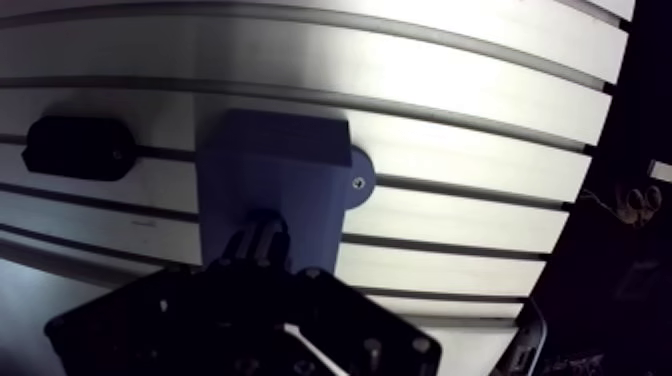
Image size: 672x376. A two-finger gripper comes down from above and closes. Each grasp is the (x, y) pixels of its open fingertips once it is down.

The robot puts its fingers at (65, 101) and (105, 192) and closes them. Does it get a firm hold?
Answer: Yes

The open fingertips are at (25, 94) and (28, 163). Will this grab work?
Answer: No

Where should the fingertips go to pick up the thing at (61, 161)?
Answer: [[70, 89], [97, 200]]

